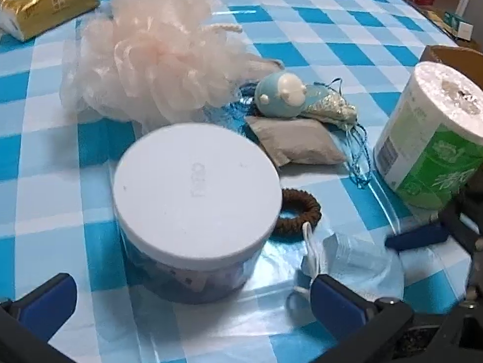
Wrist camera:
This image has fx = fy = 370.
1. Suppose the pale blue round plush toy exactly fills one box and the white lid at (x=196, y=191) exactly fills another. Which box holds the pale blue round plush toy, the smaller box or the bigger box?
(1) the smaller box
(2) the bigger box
1
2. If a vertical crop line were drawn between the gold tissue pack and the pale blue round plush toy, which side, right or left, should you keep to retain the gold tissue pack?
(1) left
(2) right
1
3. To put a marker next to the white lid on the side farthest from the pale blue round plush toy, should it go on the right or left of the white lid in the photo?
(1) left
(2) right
1
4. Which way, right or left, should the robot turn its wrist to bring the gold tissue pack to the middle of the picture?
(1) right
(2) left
2
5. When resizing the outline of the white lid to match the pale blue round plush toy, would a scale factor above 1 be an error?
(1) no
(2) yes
2
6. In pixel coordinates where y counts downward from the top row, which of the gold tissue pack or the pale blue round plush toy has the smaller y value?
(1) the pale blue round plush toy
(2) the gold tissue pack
2
